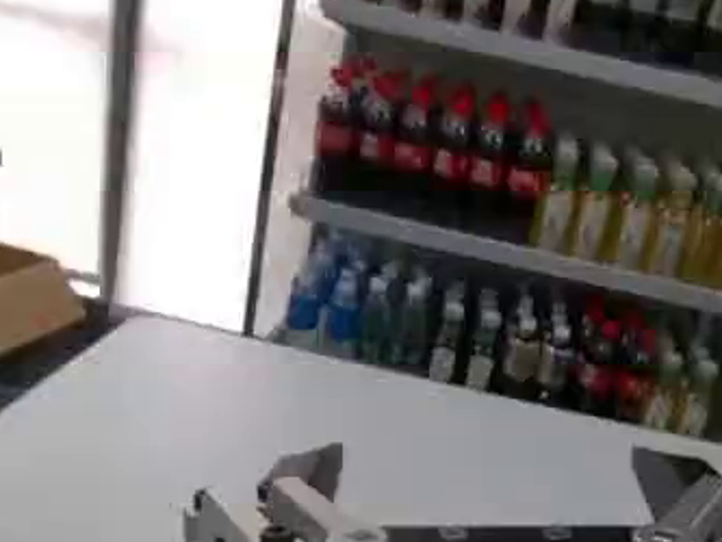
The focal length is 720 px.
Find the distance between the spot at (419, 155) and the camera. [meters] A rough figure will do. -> ~1.3m
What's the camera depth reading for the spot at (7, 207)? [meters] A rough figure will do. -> ~2.3m
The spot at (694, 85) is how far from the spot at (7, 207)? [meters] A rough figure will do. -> ~2.0m
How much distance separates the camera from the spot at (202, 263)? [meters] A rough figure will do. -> ~2.2m
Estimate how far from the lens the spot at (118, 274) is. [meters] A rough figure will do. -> ~2.3m
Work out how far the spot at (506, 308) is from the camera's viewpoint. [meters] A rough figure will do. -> ~1.5m
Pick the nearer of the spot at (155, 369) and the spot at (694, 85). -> The spot at (155, 369)
